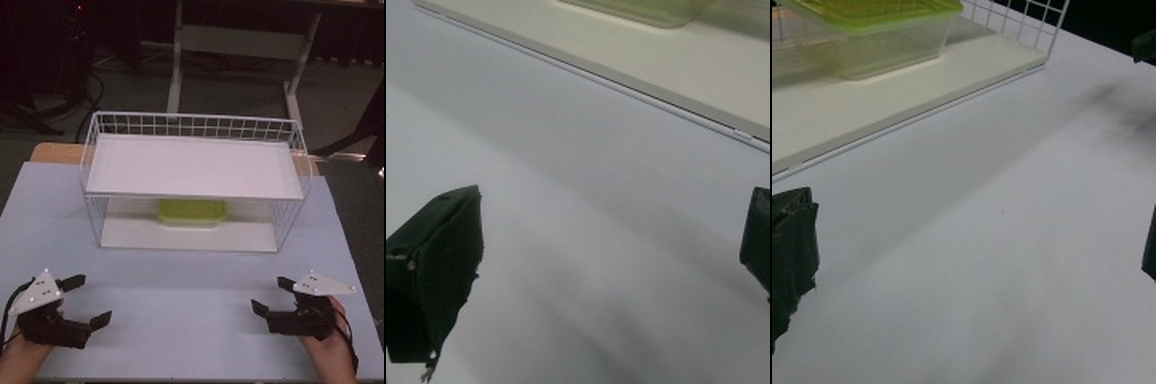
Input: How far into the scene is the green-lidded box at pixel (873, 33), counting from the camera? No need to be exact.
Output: The green-lidded box at pixel (873, 33) is at a depth of 27 cm.
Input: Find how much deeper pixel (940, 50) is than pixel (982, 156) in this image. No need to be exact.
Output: The difference in camera distance, pixel (940, 50) minus pixel (982, 156), is 9 cm.
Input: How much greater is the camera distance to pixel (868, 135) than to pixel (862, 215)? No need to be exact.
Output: Relative to the camera, pixel (868, 135) is deeper than pixel (862, 215) by 5 cm.
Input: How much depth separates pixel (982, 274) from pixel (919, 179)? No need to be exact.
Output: Compared with pixel (982, 274), pixel (919, 179) is farther from the lens by 5 cm.
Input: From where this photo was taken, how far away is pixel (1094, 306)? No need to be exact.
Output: Pixel (1094, 306) sits 19 cm from the camera.
